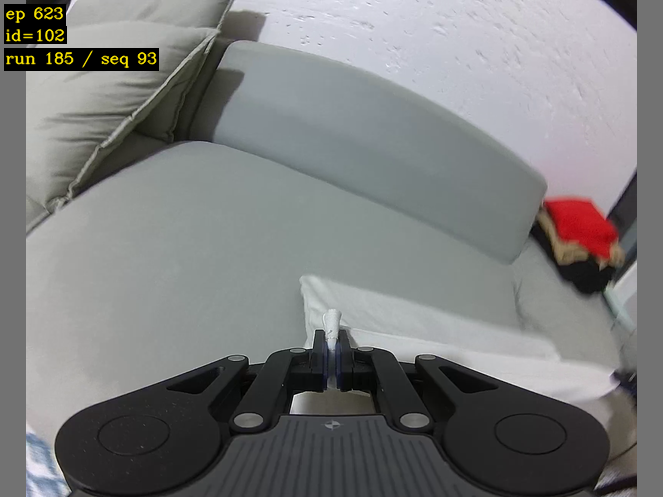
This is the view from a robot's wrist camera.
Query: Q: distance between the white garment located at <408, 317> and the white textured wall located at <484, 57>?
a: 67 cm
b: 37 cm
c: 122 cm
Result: a: 67 cm
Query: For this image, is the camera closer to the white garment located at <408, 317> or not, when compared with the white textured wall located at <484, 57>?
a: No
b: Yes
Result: b: Yes
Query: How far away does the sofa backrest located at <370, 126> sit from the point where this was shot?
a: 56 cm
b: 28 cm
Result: a: 56 cm
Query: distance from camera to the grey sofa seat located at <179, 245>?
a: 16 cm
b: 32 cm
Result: b: 32 cm
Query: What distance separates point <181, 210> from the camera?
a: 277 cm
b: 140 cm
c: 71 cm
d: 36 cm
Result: d: 36 cm
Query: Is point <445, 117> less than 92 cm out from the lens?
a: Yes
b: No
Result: a: Yes
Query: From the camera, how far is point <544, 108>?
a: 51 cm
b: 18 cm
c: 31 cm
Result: a: 51 cm
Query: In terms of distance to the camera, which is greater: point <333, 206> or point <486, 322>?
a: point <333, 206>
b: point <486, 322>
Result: a: point <333, 206>
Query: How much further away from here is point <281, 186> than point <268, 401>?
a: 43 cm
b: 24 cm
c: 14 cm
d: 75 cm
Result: a: 43 cm
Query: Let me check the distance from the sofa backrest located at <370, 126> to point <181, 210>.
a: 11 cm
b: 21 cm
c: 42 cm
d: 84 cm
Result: c: 42 cm
